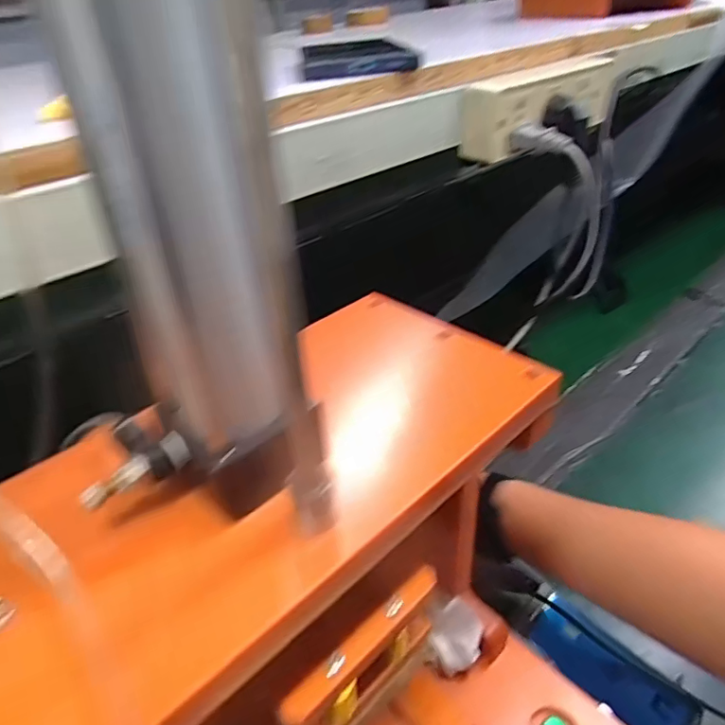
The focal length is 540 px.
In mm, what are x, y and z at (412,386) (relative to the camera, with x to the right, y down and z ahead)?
(25, 12, 275)

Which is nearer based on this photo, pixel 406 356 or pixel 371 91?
pixel 406 356

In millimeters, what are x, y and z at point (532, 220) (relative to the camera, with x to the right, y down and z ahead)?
(218, -183, 698)

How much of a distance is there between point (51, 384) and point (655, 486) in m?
0.904

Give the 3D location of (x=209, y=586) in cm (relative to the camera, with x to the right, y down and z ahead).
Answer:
(-4.8, 7.0, 17.0)

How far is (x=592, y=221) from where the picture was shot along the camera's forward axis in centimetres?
46.7

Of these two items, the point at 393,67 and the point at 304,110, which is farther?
the point at 393,67

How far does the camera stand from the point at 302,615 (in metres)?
0.171

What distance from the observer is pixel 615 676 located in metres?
0.446

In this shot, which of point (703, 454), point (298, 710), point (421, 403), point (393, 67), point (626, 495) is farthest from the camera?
point (626, 495)

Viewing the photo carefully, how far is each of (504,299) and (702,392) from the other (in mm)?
322

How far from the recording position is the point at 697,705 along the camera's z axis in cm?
42.9

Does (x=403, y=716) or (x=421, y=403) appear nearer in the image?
(x=421, y=403)

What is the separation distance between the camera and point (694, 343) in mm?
813

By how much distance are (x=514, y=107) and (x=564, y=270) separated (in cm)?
14.0

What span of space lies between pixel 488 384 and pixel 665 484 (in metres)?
0.763

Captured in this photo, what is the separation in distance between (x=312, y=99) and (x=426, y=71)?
10.0 centimetres

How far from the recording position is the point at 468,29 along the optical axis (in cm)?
137.7

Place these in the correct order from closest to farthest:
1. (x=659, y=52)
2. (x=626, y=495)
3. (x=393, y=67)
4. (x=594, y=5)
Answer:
(x=393, y=67), (x=659, y=52), (x=594, y=5), (x=626, y=495)

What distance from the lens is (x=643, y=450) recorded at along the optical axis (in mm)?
884

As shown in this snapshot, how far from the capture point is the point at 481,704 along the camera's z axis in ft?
1.122

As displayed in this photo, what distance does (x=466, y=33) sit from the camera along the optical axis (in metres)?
1.384

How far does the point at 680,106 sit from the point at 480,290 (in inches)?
13.65
